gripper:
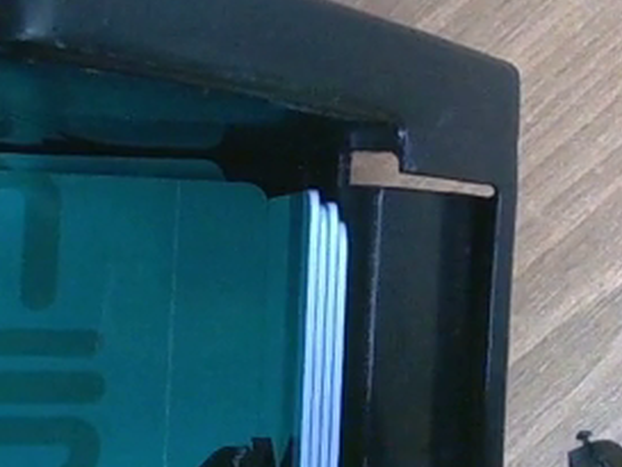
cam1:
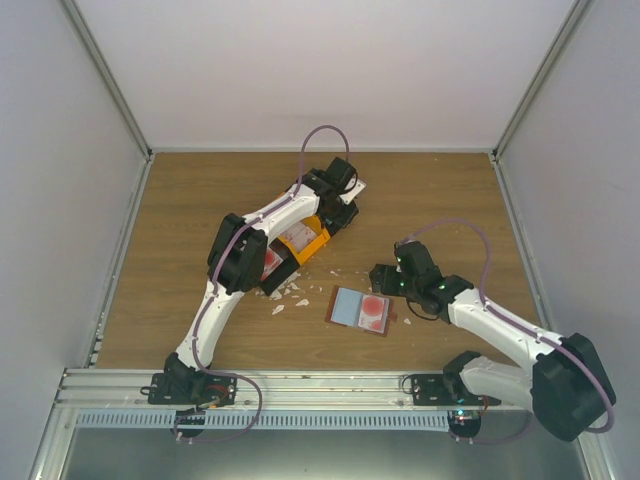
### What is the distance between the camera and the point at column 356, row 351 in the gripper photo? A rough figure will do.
81 millimeters.

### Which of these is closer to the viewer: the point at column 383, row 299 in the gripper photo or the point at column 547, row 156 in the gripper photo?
The point at column 383, row 299 in the gripper photo.

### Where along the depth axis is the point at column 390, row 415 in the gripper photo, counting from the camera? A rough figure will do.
84 millimeters.

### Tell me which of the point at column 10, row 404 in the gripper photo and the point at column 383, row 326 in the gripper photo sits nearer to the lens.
The point at column 383, row 326 in the gripper photo.

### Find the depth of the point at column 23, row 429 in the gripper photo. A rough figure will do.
122 millimeters.

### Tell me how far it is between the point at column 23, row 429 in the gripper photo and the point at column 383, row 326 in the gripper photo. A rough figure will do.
62 millimeters.

